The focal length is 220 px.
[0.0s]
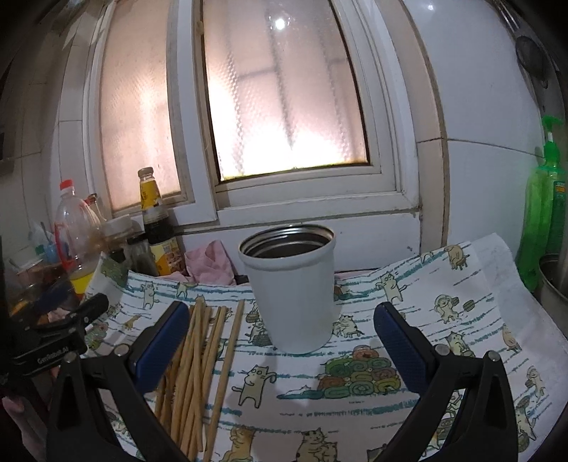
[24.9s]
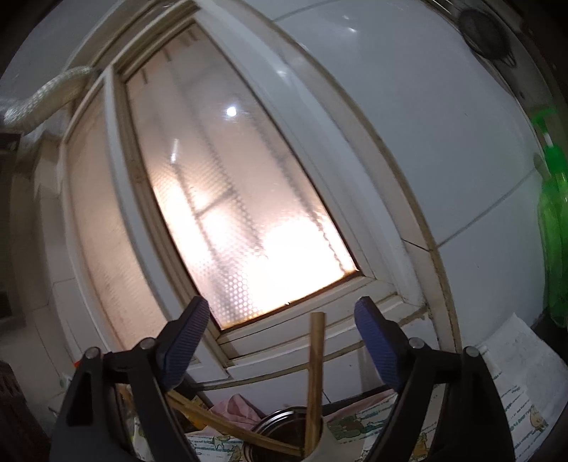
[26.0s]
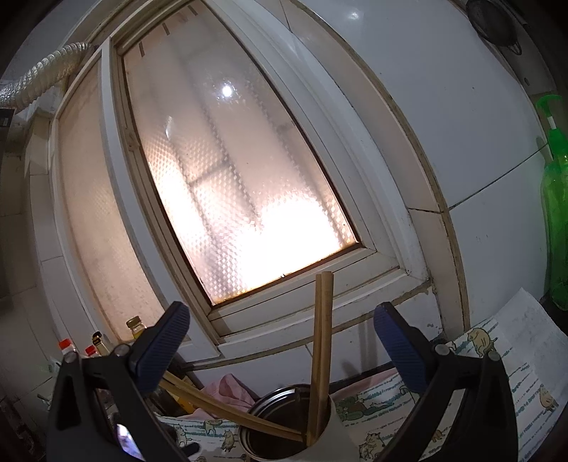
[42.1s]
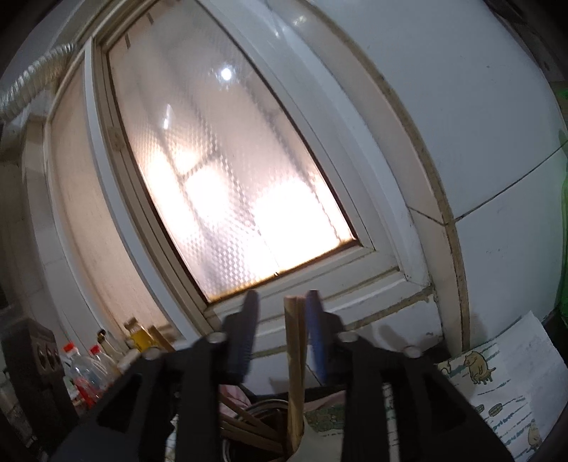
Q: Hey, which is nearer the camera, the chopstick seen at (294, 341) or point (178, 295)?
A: The chopstick seen at (294, 341)
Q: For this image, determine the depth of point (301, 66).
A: 200 millimeters
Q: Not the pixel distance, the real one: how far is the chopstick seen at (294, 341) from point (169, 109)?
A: 448 millimeters
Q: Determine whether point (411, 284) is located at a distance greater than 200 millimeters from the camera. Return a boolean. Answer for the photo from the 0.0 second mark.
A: True
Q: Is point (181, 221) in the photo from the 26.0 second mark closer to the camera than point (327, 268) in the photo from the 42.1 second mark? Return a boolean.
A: False
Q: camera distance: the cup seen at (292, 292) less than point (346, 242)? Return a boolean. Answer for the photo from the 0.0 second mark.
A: True
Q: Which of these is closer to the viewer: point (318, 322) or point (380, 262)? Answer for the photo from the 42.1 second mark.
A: Point (318, 322)
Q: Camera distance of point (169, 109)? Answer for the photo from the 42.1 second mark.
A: 333 millimeters
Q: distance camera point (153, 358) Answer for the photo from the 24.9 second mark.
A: 62 millimeters
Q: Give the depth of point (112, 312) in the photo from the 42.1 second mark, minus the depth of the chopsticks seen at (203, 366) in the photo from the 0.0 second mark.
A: 276 millimeters
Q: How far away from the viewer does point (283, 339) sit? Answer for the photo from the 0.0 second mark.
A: 202 millimeters
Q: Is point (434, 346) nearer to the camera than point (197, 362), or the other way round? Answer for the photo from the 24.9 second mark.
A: Point (434, 346)
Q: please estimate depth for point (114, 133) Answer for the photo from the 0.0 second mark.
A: 416 millimeters
